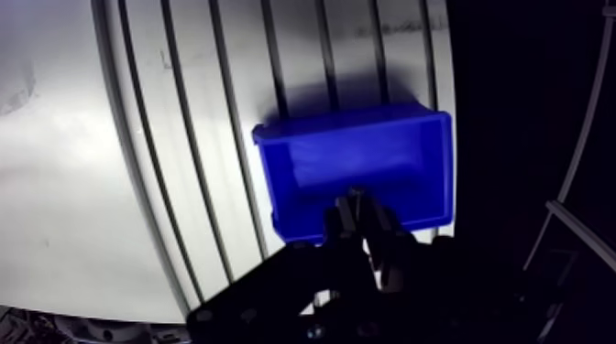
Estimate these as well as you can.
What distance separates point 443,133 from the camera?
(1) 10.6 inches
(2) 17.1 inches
(1) 10.6 inches
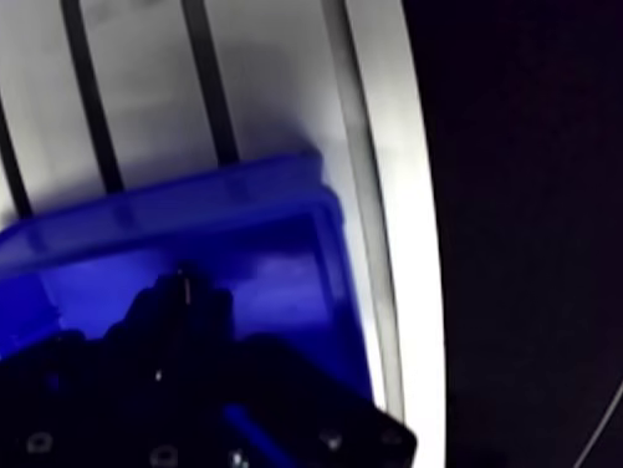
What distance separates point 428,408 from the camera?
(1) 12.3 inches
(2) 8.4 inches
(2) 8.4 inches
